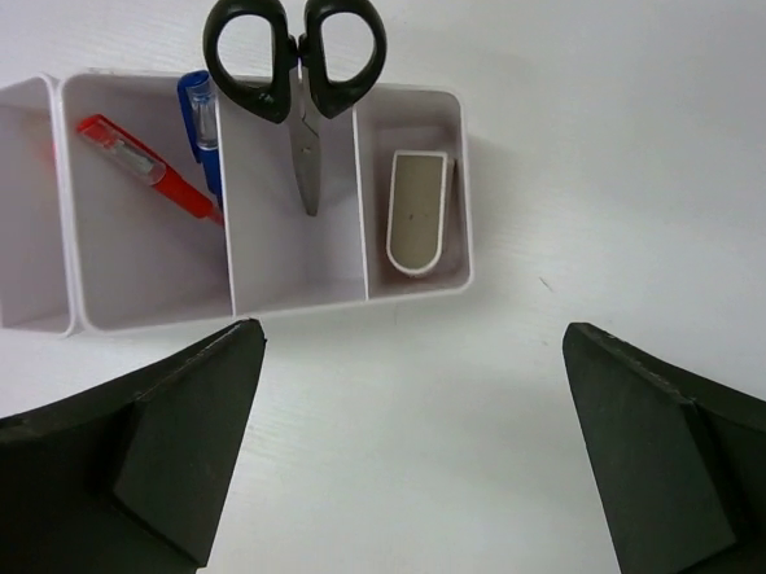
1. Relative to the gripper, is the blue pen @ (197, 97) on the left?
yes
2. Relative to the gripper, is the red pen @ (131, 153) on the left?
yes
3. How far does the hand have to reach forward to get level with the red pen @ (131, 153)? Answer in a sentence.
Measured along the approach axis, the fingertips are short of the red pen @ (131, 153) by 3.1 in.
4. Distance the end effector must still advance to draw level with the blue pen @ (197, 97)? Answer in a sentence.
Along the gripper's pointing direction, the blue pen @ (197, 97) lies ahead of the fingertips by 3.5 in.
